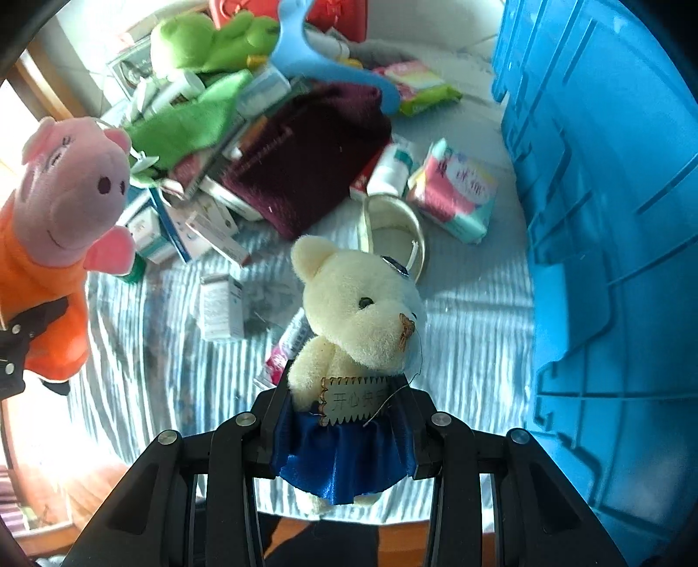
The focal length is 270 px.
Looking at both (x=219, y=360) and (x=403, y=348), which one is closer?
(x=403, y=348)

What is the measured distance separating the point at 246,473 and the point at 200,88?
35.7cm

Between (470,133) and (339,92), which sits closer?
(339,92)

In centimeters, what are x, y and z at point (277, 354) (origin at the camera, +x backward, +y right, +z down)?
(-23.1, -6.2, 5.6)

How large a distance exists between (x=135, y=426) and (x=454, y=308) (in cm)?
37.9

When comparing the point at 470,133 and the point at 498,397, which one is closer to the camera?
the point at 498,397

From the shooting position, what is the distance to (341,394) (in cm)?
9.0

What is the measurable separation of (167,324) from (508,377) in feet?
1.16

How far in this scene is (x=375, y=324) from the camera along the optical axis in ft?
0.30

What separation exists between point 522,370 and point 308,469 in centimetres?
22.6

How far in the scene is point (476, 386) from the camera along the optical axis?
0.712ft

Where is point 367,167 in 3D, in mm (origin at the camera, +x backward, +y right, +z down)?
(-272, 23, -136)

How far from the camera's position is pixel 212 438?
0.06 meters

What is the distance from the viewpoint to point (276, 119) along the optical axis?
216mm

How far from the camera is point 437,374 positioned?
225mm

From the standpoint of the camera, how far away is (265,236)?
271mm

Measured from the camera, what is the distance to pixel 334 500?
7.4 centimetres
